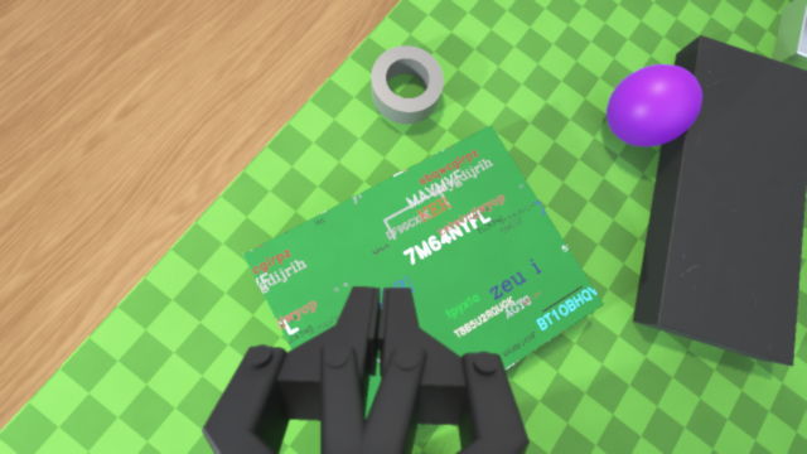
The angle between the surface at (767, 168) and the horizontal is 0°.
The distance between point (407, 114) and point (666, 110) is 7 inches.
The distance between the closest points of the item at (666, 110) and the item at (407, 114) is 5 inches.
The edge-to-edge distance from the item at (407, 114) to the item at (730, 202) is 7 inches.
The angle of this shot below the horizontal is 79°.
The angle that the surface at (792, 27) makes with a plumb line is 0°.
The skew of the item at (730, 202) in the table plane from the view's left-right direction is 73°.
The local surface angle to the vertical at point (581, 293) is 90°.
